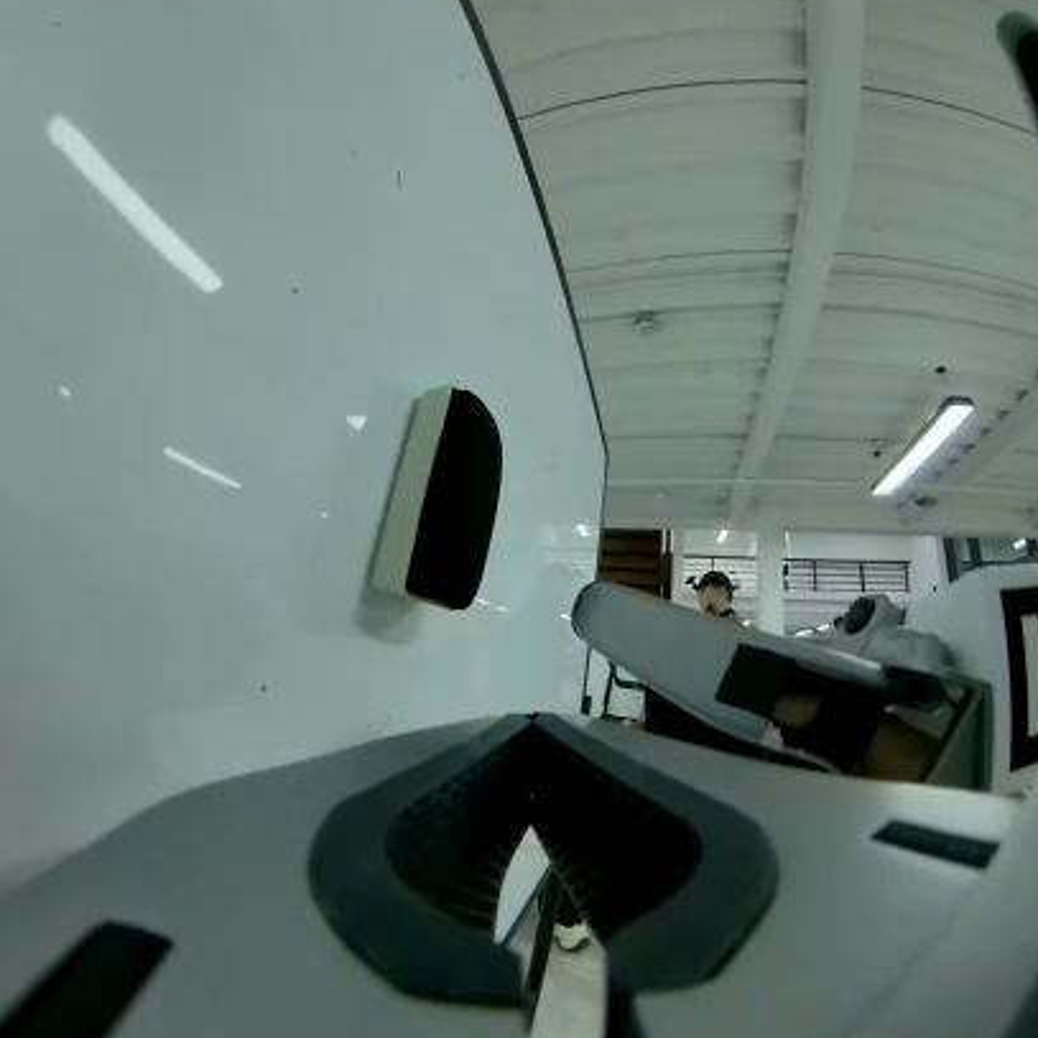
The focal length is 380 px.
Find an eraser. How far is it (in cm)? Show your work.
Location: (439, 498)
Endpoints: (392, 486), (496, 512)
Span in the image = √((496 - 392)² + (512 - 486)²) = 107 px
Real span ≈ 5.5 cm
Distance = focal length · real span / span in the image = 380 · 5.5 / 107 = 19.5 cm
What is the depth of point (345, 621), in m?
0.156
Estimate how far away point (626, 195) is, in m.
1.161
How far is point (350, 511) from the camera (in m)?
0.158
